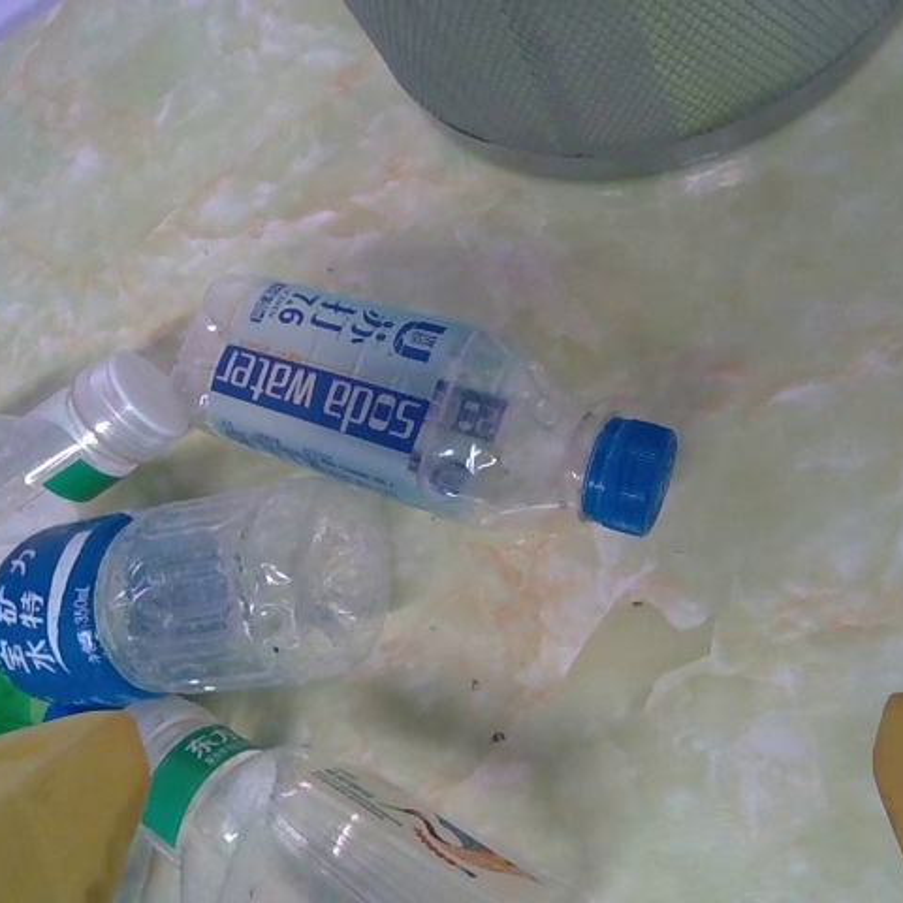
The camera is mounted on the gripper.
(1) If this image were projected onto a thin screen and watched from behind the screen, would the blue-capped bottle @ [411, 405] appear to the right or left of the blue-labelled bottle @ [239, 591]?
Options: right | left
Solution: left
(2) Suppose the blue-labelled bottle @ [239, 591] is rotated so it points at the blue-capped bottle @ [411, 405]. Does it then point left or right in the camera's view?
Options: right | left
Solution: right
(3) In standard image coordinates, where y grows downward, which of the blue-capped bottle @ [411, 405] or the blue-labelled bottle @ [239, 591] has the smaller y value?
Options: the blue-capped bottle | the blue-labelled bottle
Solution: the blue-capped bottle
